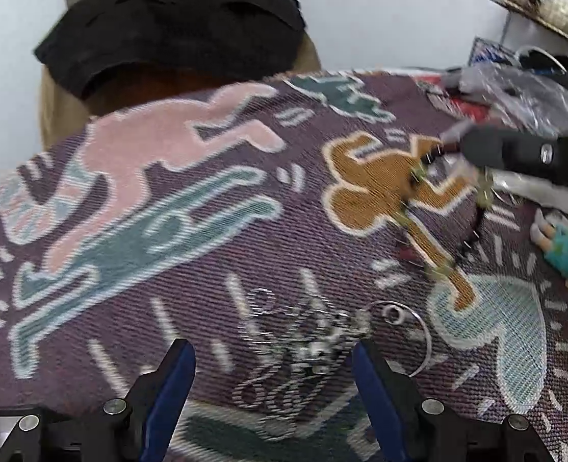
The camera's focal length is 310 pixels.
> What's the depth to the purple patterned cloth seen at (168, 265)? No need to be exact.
20 cm
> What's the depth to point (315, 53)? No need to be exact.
55 cm
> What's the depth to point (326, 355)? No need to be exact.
16 cm
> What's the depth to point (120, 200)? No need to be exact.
24 cm
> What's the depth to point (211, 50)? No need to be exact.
46 cm
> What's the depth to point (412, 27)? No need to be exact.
74 cm
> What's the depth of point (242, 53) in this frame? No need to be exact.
47 cm
